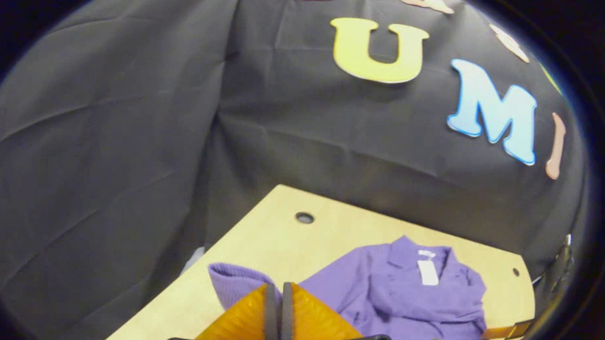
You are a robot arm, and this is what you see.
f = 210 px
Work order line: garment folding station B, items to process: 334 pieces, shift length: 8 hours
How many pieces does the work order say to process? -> The work order says to process 334 pieces.
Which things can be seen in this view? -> Purple garment, light wooden tabletop, black cloth, colourful letters, orange gripper fingers
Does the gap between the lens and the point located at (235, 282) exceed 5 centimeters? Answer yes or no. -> Yes
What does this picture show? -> A purple collared garment lies on a light wooden surface in front of a gripper, with a dark cloth backdrop and colourful letters behind it.
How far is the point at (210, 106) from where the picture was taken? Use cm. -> Approximately 92.3 centimeters
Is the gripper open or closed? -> Closed, or nearly so
